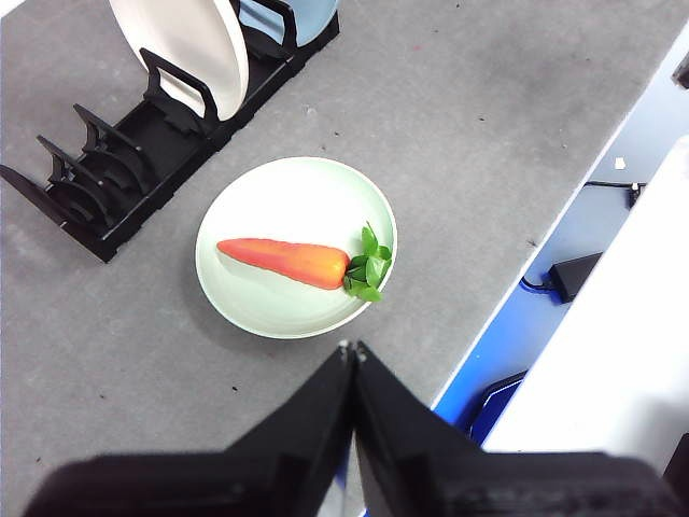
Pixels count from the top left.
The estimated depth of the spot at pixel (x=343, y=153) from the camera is 22.0 in.
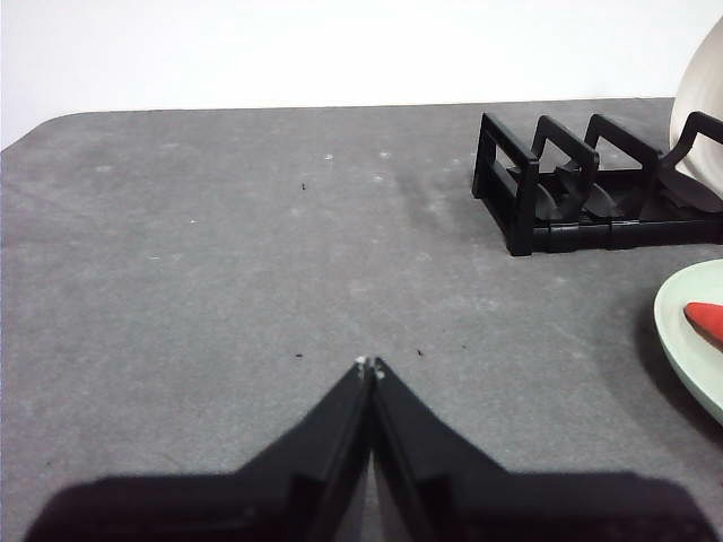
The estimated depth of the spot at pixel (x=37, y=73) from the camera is 26.3 in.
